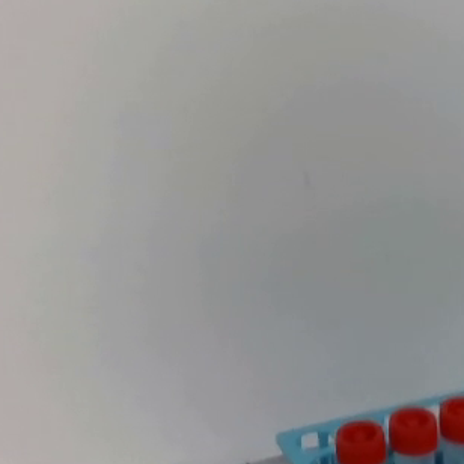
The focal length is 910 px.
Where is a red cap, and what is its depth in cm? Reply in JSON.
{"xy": [359, 443], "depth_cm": 54.4}
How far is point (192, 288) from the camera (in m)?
0.665
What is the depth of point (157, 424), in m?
0.687
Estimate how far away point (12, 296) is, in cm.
62.0
